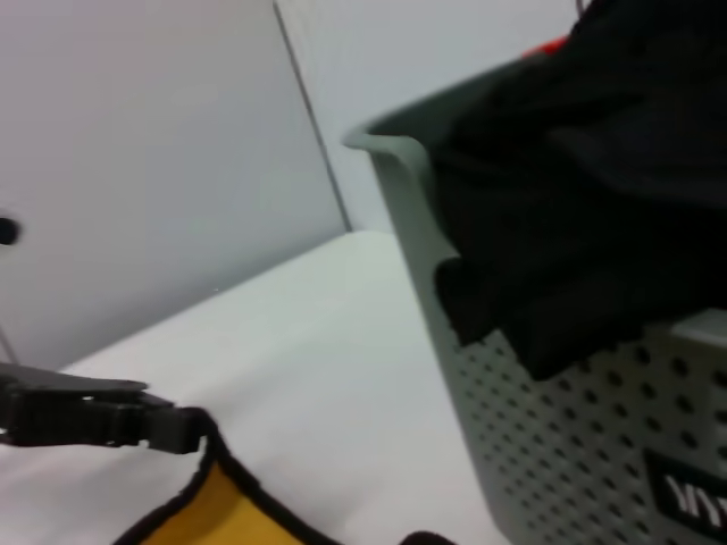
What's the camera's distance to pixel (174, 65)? ~29.6 inches.
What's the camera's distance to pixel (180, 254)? ~30.8 inches.
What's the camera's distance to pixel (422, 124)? ~10.9 inches.
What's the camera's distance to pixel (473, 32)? ~22.3 inches.
